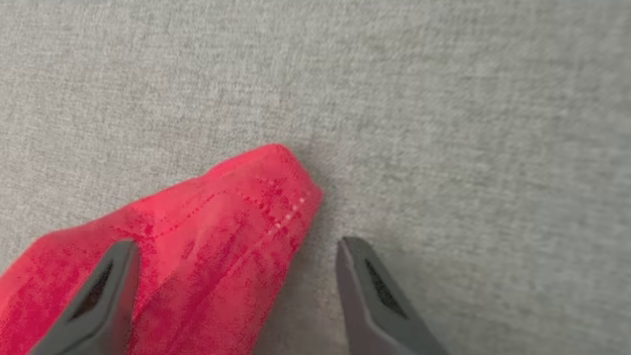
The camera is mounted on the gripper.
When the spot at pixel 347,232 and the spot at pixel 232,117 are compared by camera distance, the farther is the spot at pixel 232,117.
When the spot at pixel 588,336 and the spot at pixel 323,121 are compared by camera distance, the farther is the spot at pixel 323,121.
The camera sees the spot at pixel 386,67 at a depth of 107 millimeters.
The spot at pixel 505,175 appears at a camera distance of 92 millimeters.
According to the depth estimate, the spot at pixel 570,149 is 88 millimeters from the camera.
